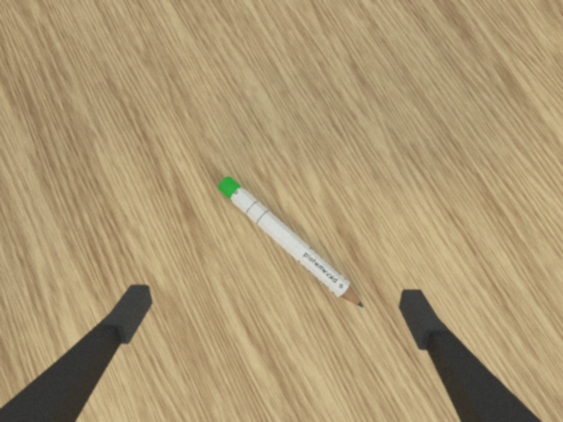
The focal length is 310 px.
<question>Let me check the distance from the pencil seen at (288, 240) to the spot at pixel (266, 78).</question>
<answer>4.2 in</answer>
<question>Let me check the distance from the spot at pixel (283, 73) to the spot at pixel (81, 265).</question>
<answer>6.7 in</answer>
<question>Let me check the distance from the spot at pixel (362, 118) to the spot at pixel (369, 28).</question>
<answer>2.5 in</answer>
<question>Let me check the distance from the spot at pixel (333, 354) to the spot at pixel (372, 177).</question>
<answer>4.1 in</answer>
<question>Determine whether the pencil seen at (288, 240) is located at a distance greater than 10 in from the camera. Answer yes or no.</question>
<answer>No</answer>
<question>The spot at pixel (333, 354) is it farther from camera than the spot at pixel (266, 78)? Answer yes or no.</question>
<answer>No</answer>
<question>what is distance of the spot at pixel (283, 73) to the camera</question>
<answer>7.8 in</answer>
